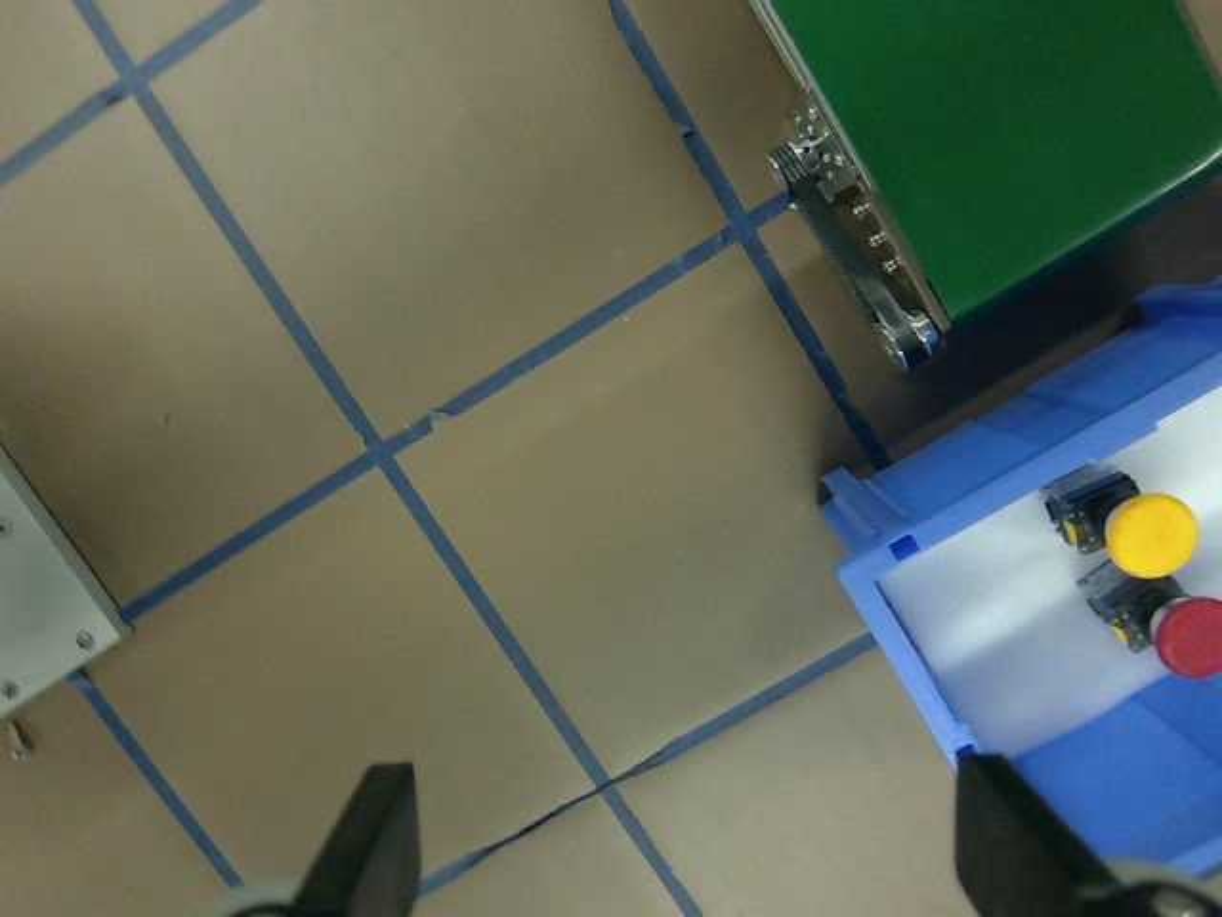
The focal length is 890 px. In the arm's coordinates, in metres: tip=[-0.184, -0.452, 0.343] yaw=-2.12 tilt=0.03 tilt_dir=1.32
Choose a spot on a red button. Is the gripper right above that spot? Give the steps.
Red button: pixel (1188, 635)
Going straight down, the gripper lands at: (654, 487)
Gap right in the image ≈ 0.235 m
Gap up in the image ≈ -0.053 m
Image right, in the arm's axes = (cos(yaw), sin(yaw)) = (cos(-2.12), sin(-2.12)) = (-0.522, -0.853)
Image up, in the arm's axes = (-sin(yaw), cos(yaw)) = (0.853, -0.522)
Move = gap right × image right + gap up × image up = 0.235 × (-0.522, -0.853) + (-0.053) × (0.853, -0.522) = (-0.168, -0.173) m
New position = tip + move = (-0.184, -0.452) + (-0.168, -0.173) = (-0.352, -0.625) m
Distance to move = √((-0.168)² + (-0.173)²) = 0.241 m
Lined up (within 0.02 m)? 0.241 ≥ 0.02, so no
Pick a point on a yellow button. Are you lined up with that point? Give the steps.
Yellow button: pixel (1152, 533)
Going straight down, the gripper lands at: (654, 487)
Gap right in the image ≈ 0.216 m
Gap up in the image ≈ -0.006 m
Image right, in the arm's axes = (cos(yaw), sin(yaw)) = (cos(-2.12), sin(-2.12)) = (-0.522, -0.853)
Image up, in the arm's axes = (-sin(yaw), cos(yaw)) = (0.853, -0.522)
Move = gap right × image right + gap up × image up = 0.216 × (-0.522, -0.853) + (-0.006) × (0.853, -0.522) = (-0.118, -0.181) m
New position = tip + move = (-0.184, -0.452) + (-0.118, -0.181) = (-0.302, -0.633) m
Distance to move = √((-0.118)² + (-0.181)²) = 0.216 m
Lined up (within 0.02 m)? 0.216 ≥ 0.02, so no
